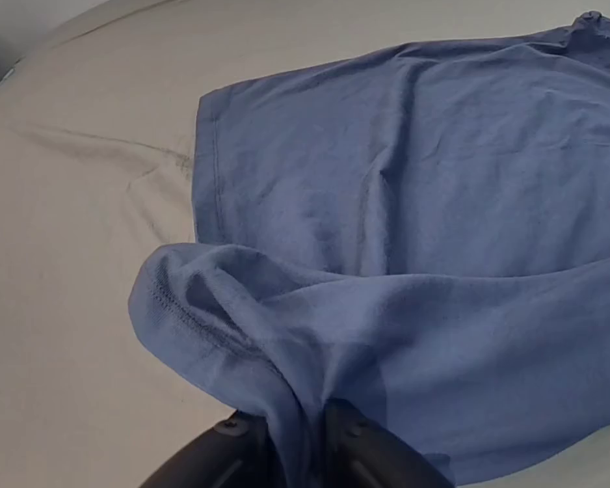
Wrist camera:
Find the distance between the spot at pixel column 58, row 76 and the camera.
about 57.9 centimeters
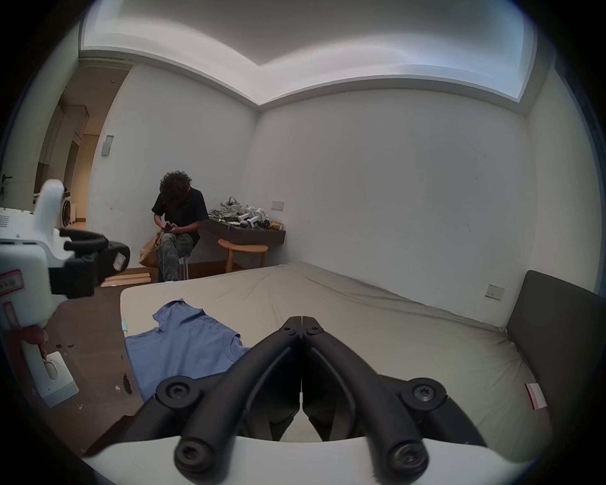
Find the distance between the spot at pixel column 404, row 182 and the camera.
about 120.3 centimeters
